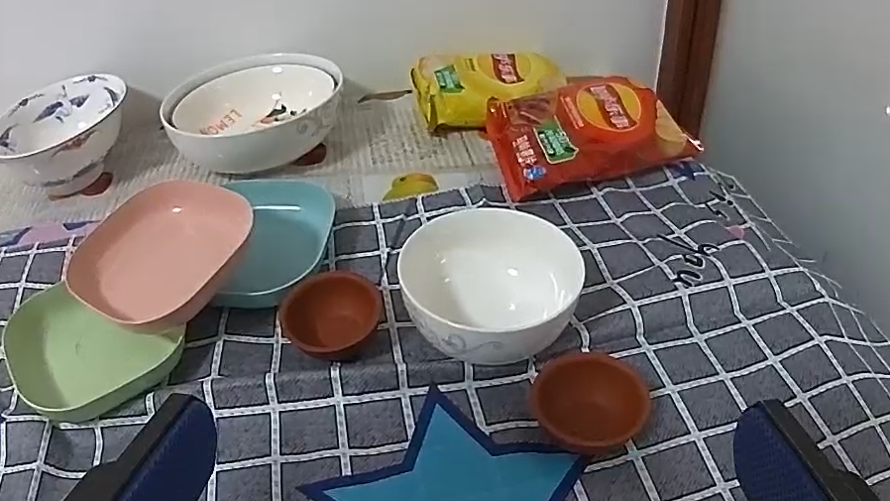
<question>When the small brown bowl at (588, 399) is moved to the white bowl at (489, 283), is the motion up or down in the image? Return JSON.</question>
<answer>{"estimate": "up"}</answer>
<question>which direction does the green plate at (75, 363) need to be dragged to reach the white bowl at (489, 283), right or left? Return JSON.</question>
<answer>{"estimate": "right"}</answer>
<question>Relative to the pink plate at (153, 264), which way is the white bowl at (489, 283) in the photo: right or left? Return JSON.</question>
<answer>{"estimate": "right"}</answer>
